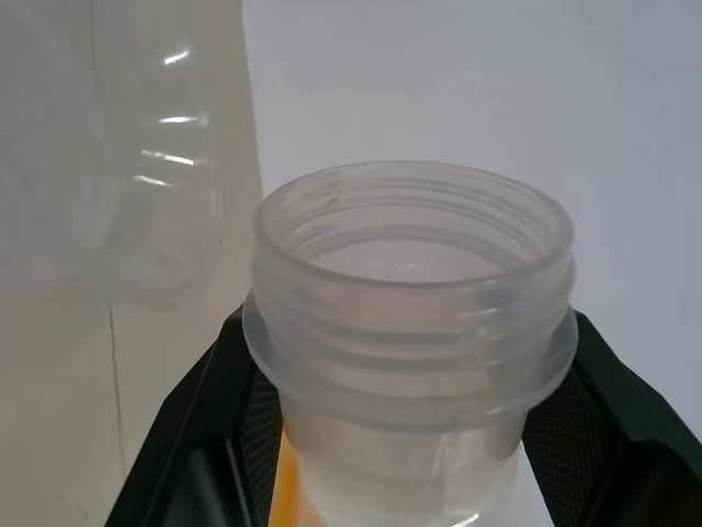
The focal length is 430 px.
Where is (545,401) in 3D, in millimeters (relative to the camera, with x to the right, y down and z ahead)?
(33, 23, 72)

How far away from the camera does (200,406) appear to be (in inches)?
2.43

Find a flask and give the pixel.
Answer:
(411, 331)

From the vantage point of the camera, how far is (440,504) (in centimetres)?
7.9

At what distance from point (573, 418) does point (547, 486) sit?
0.015 metres

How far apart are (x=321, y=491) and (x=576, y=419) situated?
1.90 inches

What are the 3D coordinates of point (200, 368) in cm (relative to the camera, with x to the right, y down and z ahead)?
(-2.2, 1.6, 6.6)

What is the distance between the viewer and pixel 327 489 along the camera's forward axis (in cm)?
8.2

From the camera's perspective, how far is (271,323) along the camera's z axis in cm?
6.9

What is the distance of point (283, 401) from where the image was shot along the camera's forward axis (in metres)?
0.069

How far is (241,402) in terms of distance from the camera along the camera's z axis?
0.062 m

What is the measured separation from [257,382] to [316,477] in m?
0.029

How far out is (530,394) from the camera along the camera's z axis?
0.219 feet

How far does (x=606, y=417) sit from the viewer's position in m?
0.061
